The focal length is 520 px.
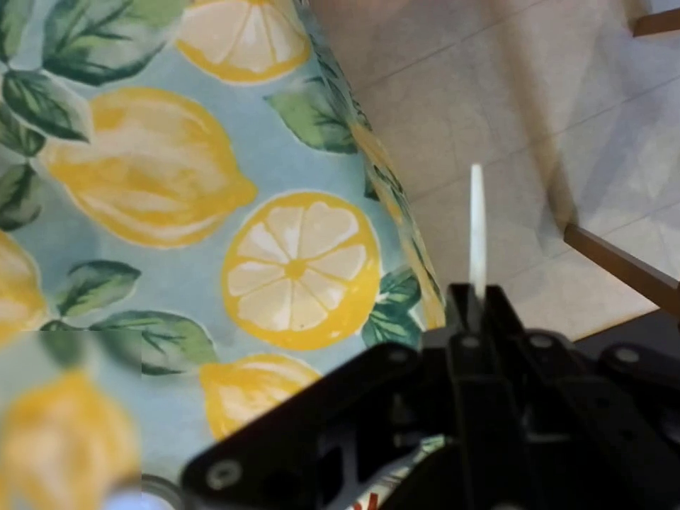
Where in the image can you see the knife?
(478, 227)

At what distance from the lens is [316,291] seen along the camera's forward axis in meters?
0.247

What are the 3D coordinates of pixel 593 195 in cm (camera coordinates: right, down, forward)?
(49.1, -11.6, 97.0)

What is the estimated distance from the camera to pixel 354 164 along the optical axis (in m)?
0.236

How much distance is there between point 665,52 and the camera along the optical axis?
0.888 meters

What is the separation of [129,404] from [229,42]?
0.582 feet

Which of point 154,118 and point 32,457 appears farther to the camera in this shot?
point 32,457

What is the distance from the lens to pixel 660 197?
3.177 ft

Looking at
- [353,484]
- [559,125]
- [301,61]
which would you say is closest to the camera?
[353,484]

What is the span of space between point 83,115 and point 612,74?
3.090 ft

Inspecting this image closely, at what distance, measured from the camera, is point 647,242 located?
0.997 m

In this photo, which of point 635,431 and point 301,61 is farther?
point 301,61

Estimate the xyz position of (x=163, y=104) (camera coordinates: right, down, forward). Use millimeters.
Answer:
(-73, -63, 224)

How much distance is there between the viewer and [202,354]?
0.257 m

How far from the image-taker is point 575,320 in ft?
3.457

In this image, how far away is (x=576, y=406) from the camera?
0.093 m

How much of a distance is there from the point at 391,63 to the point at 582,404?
89.8 centimetres

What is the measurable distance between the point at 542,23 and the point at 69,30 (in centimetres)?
86.9
